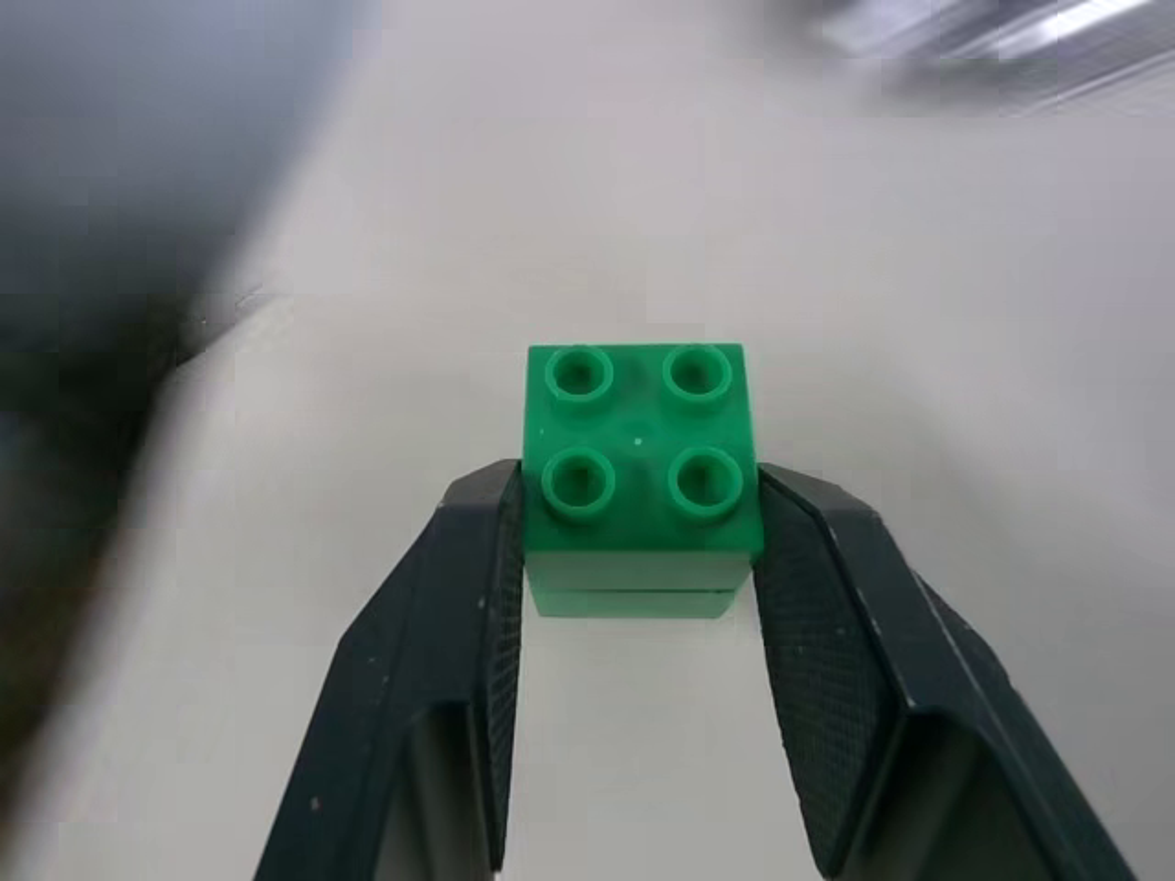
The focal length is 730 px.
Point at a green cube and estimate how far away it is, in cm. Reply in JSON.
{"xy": [641, 468], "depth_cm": 9.7}
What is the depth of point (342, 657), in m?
0.064
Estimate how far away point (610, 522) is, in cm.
9.4
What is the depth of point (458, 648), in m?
0.063
